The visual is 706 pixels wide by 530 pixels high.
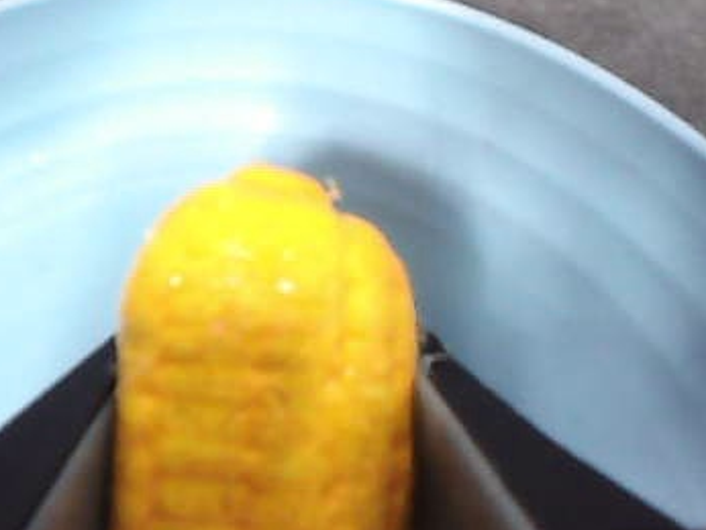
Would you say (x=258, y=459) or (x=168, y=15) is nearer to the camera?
(x=258, y=459)

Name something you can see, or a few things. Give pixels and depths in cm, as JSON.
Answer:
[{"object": "plate", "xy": [9, 221], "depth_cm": 14.4}]

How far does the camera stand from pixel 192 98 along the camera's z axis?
13.9 cm

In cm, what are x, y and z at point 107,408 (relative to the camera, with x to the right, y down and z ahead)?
(-2.8, 1.6, 10.5)

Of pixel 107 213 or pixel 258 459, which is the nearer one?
pixel 258 459

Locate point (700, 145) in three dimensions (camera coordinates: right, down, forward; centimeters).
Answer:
(4.4, -1.6, 12.2)

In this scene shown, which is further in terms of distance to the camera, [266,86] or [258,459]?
[266,86]

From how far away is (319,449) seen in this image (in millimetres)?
103

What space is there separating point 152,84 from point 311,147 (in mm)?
27

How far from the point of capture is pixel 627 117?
12.5 centimetres

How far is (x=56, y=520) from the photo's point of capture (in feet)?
0.287

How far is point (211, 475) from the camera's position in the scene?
0.102 m

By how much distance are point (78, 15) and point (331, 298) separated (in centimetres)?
6.3

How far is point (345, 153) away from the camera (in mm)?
141

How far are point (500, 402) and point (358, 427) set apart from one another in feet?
0.054

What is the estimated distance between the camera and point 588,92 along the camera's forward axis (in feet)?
0.413

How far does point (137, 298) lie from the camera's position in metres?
0.108
